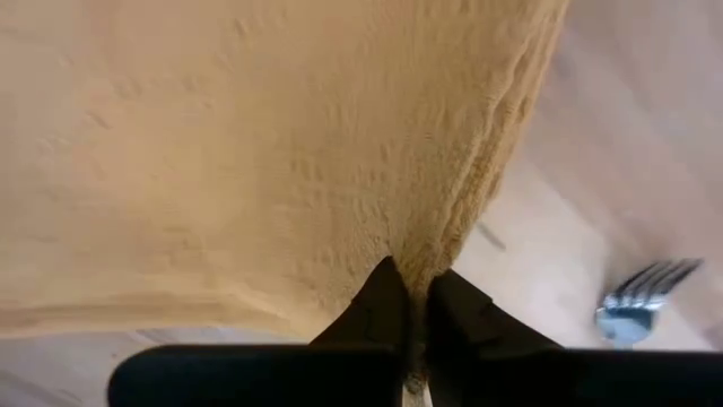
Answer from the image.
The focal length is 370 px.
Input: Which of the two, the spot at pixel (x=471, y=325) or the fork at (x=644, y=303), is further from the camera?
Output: The fork at (x=644, y=303)
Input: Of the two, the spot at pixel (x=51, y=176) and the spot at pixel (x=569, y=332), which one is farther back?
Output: The spot at pixel (x=569, y=332)
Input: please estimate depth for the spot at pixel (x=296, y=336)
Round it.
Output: 20 cm
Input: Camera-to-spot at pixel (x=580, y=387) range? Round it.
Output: 3 cm
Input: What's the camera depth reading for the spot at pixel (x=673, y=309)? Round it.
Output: 19 cm
